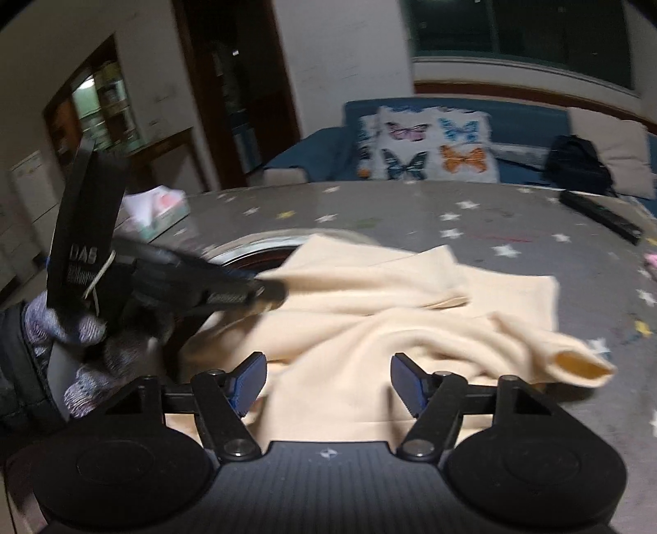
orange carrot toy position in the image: Not in view.
tissue box (x, y): (158, 212)
